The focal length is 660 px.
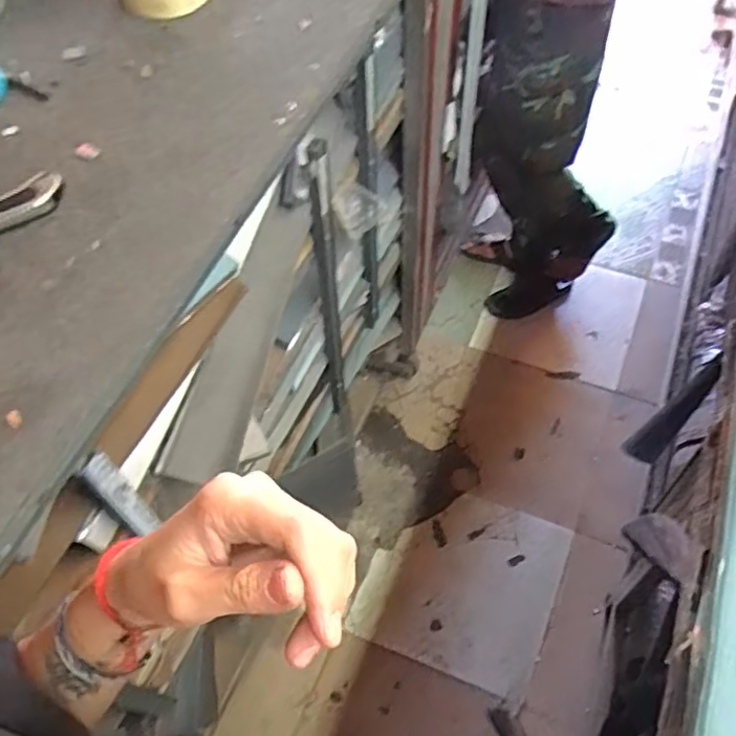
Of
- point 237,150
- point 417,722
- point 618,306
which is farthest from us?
point 618,306

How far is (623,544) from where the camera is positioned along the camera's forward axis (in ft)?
4.46

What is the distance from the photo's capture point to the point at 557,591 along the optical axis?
1.32 meters

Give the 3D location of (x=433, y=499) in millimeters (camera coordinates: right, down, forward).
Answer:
(154, 309, 1481)

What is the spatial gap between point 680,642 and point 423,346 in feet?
4.19

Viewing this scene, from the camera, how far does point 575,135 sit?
139.4cm

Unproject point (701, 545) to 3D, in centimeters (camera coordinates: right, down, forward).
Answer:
(26.1, 14.0, 49.1)

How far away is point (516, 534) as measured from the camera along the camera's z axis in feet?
4.60

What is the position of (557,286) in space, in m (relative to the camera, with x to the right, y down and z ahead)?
(0.509, -0.206, 1.770)

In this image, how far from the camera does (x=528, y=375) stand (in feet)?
5.43

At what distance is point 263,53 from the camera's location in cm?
71.6

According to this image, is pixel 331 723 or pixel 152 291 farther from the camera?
pixel 331 723

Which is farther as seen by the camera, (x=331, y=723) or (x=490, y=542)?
(x=490, y=542)

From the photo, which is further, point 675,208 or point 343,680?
point 675,208

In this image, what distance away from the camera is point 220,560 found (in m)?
0.24

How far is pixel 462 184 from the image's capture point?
161.8 cm

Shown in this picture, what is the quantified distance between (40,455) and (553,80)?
1153 mm

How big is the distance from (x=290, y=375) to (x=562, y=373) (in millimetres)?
903

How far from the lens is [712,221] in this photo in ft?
5.49

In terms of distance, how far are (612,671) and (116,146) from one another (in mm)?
1187

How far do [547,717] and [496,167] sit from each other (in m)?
1.14

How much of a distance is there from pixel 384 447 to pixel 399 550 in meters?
0.26

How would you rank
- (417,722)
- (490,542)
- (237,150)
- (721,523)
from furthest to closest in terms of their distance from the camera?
(490,542)
(417,722)
(237,150)
(721,523)
